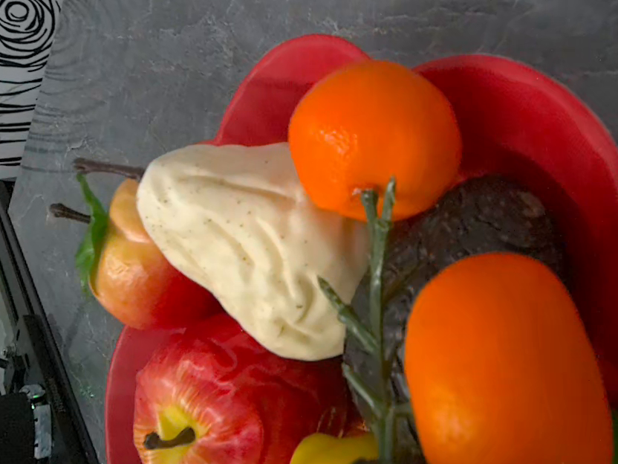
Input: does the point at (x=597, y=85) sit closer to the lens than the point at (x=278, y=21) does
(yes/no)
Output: Yes.
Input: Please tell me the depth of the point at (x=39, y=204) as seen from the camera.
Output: 51.3 centimetres.
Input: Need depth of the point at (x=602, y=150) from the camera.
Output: 9.3 centimetres.
